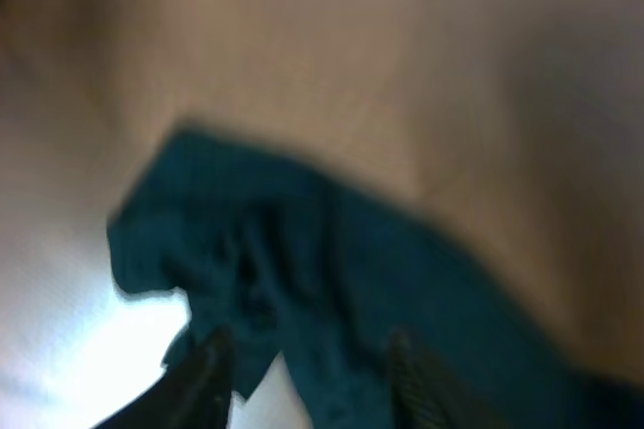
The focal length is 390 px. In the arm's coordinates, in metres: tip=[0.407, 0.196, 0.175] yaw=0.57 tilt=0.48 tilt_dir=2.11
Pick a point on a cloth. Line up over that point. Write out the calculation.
Cloth: pixel (305, 267)
Where the gripper would land: (308, 276)
Error right in the image ~ -0.001 m
Error up in the image ~ 0.006 m
Image right, in the arm's axes = (cos(yaw), sin(yaw)) = (cos(0.57), sin(0.57)) = (0.842, 0.540)
Image up, in the arm's axes = (-sin(yaw), cos(yaw)) = (-0.540, 0.842)
Move = error right * image right + error up * image up = -0.001 * (0.842, 0.540) + 0.006 * (-0.540, 0.842) = (-0.004, 0.005) m
Target = tip + move = (0.407, 0.196) + (-0.004, 0.005) = (0.403, 0.201) m
Length of the move = sqrt((-0.004)**2 + 0.005**2) = 0.006 m
Lined up to begin with (within 0.02 m)? 0.006 < 0.02, so yes
